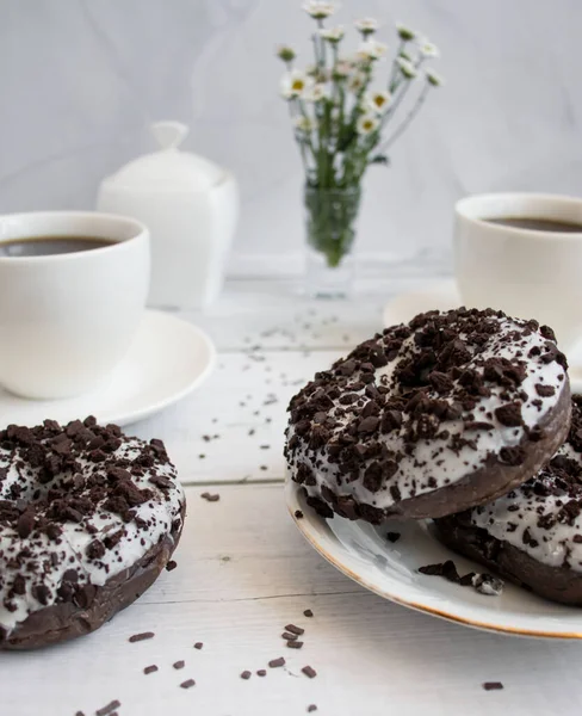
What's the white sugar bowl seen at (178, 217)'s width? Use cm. That'd be about 8.0 centimeters.
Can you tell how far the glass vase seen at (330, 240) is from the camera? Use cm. About 74.5 centimeters.
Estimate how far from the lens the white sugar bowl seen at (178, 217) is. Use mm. I'd estimate 721 millimeters.
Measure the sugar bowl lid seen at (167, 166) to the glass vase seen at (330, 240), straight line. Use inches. My estimate is 4.1 inches.
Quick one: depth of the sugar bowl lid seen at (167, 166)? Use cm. 72.9 centimeters, roughly.
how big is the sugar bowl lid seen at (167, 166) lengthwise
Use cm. Roughly 6.8 centimeters at its longest.
